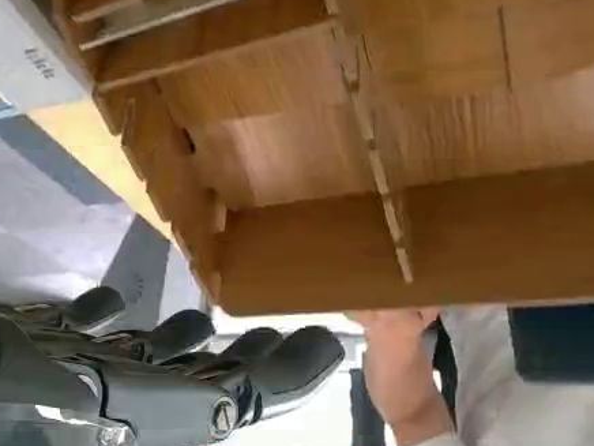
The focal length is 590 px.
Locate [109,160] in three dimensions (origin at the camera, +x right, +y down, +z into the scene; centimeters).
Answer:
(-14.1, -4.7, 42.6)

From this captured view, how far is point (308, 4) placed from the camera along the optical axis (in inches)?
8.14

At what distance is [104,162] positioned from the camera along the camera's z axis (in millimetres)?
430

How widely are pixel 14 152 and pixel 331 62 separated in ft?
6.072

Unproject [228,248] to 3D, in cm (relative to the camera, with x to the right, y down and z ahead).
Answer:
(-3.8, 1.4, 31.9)

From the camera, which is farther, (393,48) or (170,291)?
(170,291)

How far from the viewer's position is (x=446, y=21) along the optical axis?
226mm

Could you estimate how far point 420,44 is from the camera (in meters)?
0.236

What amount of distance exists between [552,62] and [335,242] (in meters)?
0.121

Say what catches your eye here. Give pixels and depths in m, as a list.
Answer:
- box (425, 232): 0.290 m

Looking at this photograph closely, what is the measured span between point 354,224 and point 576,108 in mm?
106

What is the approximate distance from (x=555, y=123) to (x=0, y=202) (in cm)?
228.6

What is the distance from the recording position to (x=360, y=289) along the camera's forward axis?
288 mm

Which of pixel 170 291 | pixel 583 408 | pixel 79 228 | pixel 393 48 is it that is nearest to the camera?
pixel 393 48

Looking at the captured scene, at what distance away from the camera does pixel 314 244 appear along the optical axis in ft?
1.003

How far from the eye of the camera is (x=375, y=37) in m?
0.232

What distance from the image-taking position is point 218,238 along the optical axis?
1.052 ft

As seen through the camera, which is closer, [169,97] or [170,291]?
[169,97]
